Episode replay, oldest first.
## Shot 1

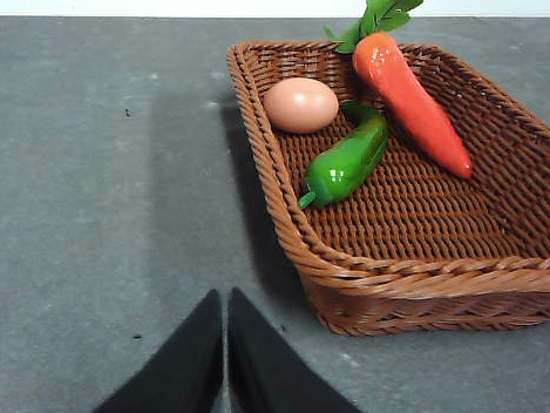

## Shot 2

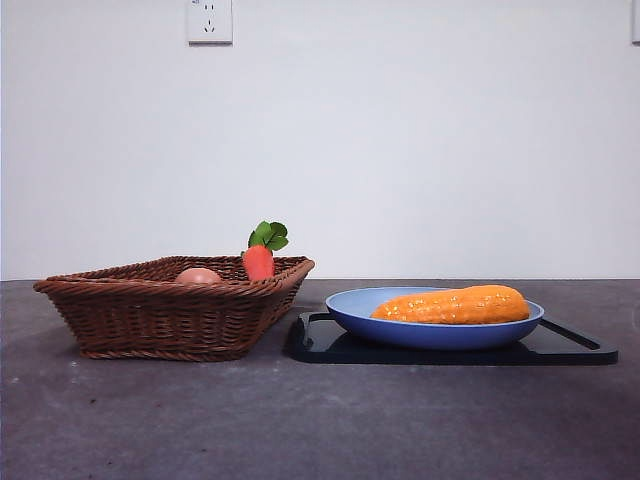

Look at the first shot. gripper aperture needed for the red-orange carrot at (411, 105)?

3.0 cm

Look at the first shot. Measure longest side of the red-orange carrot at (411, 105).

13.2 cm

